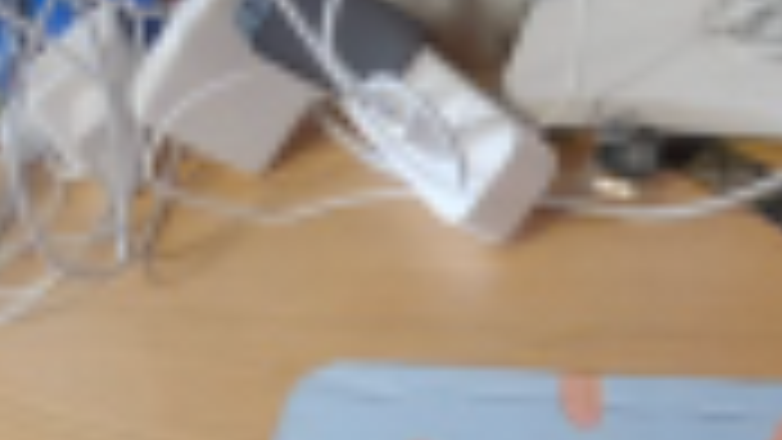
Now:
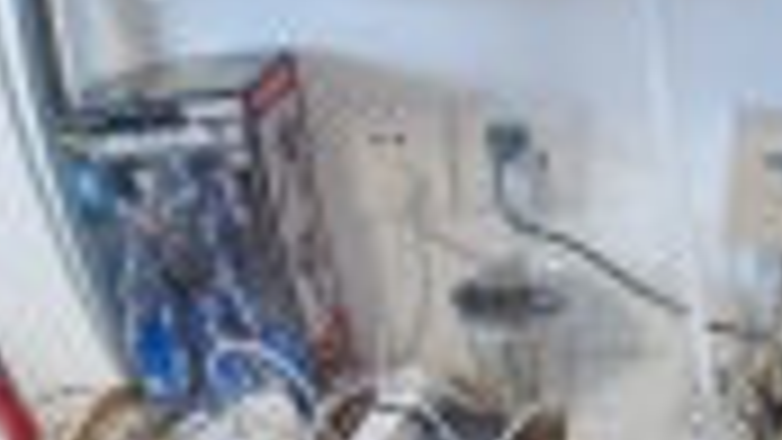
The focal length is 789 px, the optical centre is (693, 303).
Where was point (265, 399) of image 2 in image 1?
[80, 29]
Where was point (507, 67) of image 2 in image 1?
out of view
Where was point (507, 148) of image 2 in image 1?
out of view
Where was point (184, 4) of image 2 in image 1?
out of view
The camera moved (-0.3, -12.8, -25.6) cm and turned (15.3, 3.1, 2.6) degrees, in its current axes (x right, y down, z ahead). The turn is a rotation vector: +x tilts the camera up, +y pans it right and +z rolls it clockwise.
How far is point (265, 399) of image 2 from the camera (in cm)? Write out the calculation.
Same point in image 1: (80, 29)
Lens distortion: too large to triangulate
Depth by eye ≈ 56.6 cm
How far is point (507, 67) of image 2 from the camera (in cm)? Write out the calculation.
Same point in image 1: out of view, so can't triangulate
Depth by eye ≈ 53.4 cm
